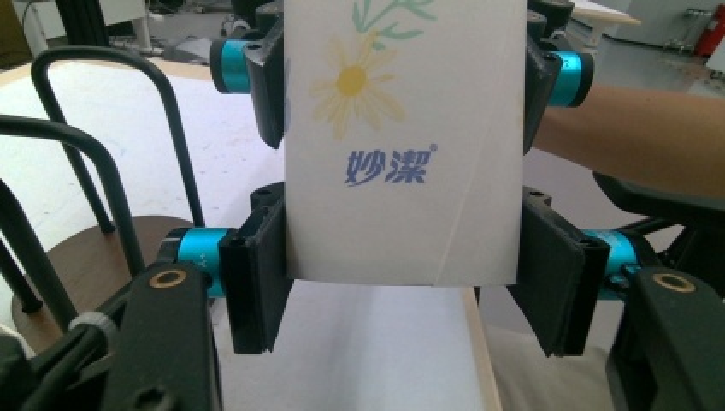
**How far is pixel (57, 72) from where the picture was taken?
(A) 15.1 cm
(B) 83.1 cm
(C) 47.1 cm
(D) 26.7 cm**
(C)

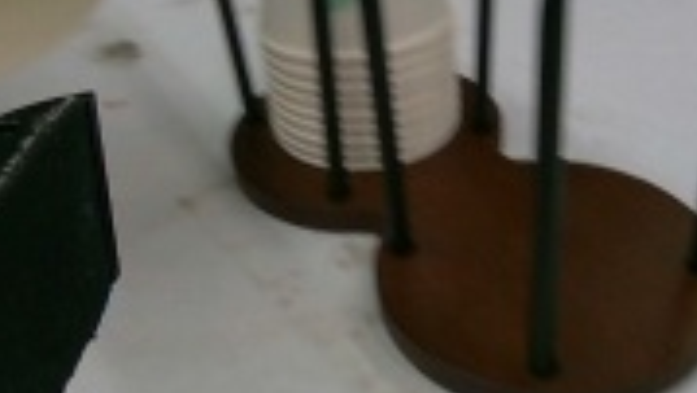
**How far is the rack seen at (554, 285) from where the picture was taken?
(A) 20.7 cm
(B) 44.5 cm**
(A)

